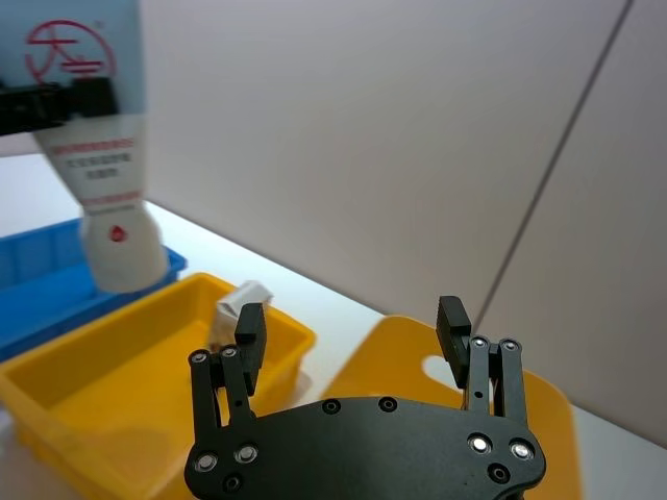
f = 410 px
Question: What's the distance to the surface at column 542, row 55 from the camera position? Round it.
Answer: 0.46 metres

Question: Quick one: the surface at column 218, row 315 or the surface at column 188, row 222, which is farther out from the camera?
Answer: the surface at column 188, row 222

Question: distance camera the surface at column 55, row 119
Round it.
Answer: 0.18 metres

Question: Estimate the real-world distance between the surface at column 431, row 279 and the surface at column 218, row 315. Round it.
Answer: 0.34 metres

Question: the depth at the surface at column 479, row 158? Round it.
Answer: 0.53 metres

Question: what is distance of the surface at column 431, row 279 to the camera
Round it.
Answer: 0.62 metres

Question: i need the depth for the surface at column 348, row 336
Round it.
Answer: 0.59 metres

